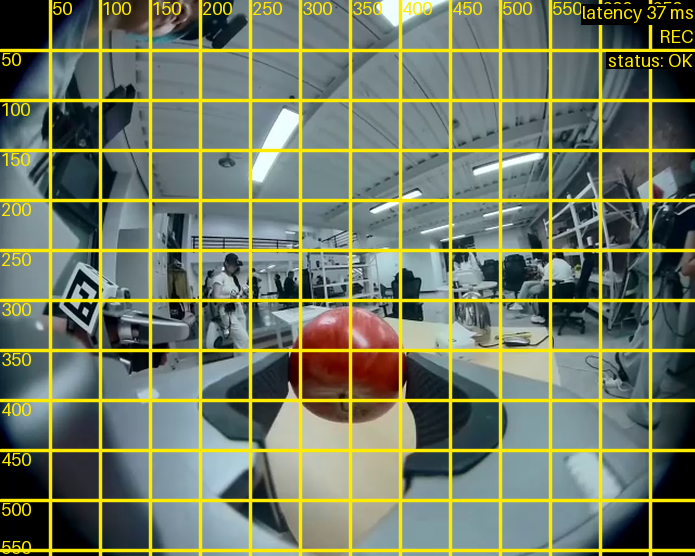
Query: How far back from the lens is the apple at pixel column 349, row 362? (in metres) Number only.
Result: 0.07
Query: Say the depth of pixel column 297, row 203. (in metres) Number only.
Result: 3.38
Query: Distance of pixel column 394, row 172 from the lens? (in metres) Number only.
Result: 2.58
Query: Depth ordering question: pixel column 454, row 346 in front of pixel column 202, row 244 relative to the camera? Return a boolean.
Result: true
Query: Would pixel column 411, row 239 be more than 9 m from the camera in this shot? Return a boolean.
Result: false
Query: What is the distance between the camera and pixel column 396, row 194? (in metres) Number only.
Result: 3.39
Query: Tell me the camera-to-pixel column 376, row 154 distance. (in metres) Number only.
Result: 2.13
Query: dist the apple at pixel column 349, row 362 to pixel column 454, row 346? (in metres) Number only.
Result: 0.56
